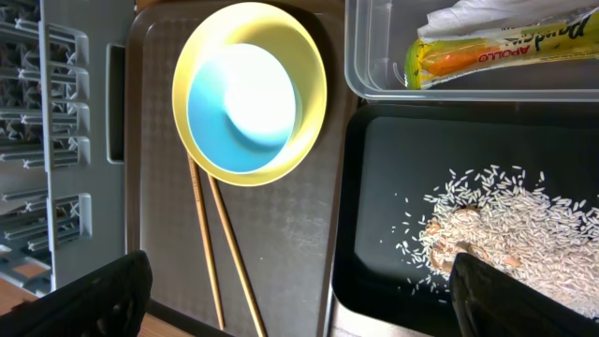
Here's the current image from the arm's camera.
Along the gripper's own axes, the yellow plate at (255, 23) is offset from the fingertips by 4.5 cm to the left, 7.6 cm up and 27.1 cm forward.
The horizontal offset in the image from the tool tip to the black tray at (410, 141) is 10.1 cm to the right.
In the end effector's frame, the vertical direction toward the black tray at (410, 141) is down.
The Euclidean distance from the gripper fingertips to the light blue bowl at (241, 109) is 26.7 cm.
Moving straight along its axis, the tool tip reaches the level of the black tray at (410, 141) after 18.7 cm.
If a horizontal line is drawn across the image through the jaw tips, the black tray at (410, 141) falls above it.
